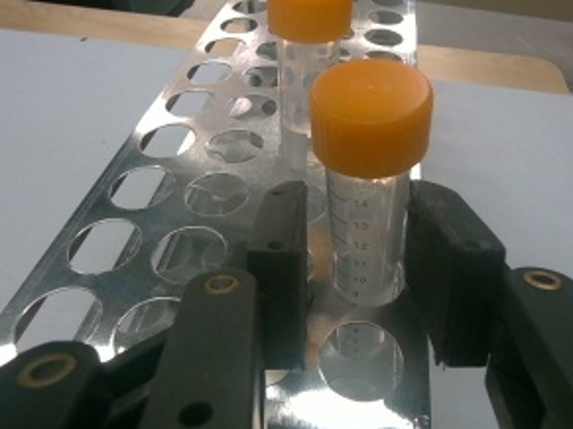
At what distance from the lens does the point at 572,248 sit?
20.7 cm

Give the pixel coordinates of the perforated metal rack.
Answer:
[136,231]

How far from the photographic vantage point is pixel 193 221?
0.420 feet

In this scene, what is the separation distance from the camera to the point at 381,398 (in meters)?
0.079

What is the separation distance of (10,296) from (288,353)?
17.3cm

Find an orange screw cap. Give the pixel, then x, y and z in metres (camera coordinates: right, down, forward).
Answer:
(371, 122), at (0.012, -0.012, 0.058)

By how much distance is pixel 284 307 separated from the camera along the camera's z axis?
0.240ft

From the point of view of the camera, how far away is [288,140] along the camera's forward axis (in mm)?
123

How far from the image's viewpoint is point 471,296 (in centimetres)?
7.3

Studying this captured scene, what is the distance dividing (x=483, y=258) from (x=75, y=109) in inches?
11.58

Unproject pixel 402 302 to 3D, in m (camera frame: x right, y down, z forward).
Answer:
(0.026, 0.019, 0.092)

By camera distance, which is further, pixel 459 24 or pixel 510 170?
pixel 459 24

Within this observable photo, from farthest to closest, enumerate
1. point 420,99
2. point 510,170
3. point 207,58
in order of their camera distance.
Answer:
point 510,170, point 207,58, point 420,99

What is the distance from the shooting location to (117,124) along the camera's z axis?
285mm

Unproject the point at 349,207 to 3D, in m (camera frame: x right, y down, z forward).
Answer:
(0.011, -0.001, 0.073)

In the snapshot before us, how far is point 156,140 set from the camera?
0.270 meters

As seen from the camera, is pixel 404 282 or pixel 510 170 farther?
pixel 510 170

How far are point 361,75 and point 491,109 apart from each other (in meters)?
0.271

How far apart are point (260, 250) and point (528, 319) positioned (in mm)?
43
